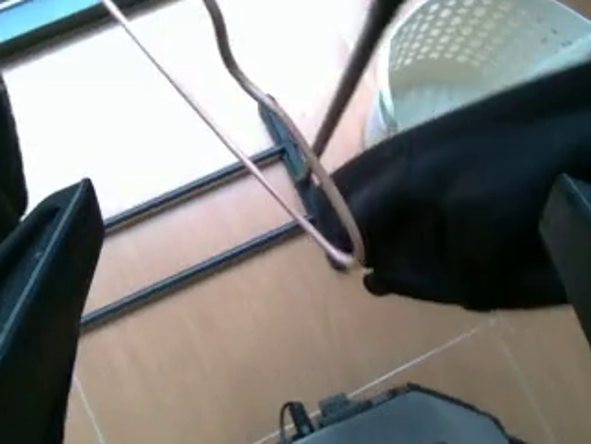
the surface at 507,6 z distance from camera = 1.26 m
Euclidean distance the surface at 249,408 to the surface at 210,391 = 0.09 m
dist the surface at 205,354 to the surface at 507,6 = 0.97 m
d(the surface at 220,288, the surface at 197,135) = 0.35 m
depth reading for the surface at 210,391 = 1.26 m
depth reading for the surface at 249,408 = 1.25 m
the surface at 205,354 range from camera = 1.28 m
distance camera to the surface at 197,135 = 1.37 m
